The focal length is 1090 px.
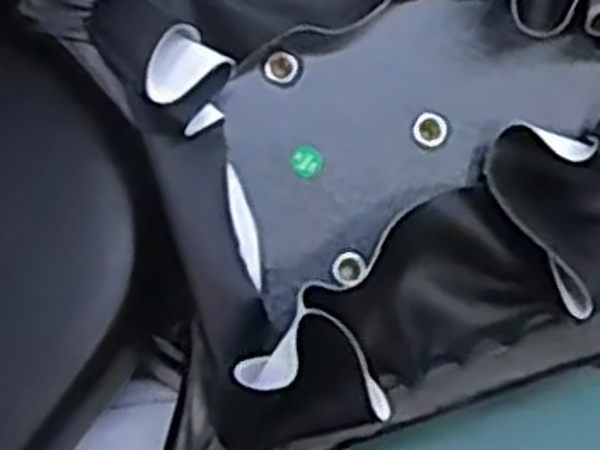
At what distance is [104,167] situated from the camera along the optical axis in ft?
1.206

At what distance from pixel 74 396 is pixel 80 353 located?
0.015 meters

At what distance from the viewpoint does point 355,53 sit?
36.2 centimetres

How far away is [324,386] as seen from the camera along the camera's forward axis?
319 millimetres

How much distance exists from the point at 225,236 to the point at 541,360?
108mm

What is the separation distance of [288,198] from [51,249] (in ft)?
0.280

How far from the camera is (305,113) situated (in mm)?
360

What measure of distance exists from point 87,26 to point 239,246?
0.087 m

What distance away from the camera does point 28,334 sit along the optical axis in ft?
1.204

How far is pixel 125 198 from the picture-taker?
365mm

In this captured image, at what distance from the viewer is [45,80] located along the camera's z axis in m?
0.374

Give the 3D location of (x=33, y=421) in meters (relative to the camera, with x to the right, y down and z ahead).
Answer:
(-0.087, 0.064, 0.356)

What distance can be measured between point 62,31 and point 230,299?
4.05 inches

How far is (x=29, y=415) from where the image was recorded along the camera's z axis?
14.04 inches

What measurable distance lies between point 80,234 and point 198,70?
0.268 feet

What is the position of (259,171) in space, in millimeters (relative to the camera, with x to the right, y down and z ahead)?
(-13, -17, 356)

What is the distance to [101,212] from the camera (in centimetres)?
36.6

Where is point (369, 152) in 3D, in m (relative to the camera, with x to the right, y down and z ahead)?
(0.022, -0.024, 0.362)
